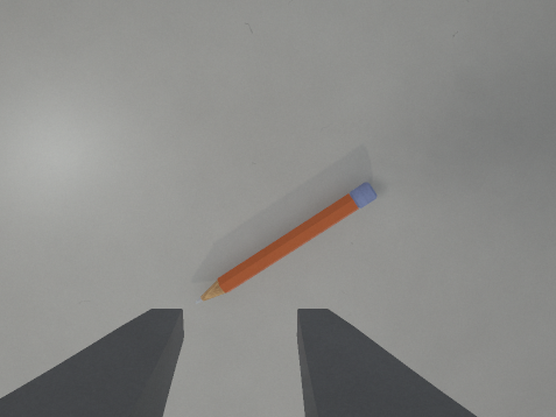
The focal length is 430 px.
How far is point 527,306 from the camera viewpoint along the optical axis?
0.754 feet

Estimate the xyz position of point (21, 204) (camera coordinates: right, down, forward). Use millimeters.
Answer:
(-121, -2, 202)

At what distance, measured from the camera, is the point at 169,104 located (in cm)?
19.1

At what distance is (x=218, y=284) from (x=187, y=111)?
83 mm

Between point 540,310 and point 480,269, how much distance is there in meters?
0.042

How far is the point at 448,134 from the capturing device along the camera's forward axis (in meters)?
0.201

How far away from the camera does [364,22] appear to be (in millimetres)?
185

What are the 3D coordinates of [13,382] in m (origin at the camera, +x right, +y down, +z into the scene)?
(-0.142, 0.093, 0.231)

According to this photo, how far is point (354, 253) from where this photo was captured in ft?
0.710

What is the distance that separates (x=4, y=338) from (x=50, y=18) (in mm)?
160

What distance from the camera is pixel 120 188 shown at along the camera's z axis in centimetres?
20.2

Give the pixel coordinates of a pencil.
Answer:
(291, 241)

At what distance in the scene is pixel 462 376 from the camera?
0.792ft

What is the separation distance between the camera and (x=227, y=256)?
214mm
